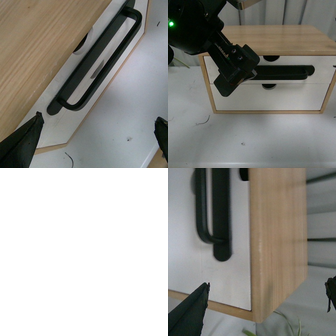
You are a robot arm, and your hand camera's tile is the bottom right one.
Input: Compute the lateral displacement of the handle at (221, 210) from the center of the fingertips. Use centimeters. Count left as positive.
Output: 4.0
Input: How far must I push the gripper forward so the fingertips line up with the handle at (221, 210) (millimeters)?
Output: 86
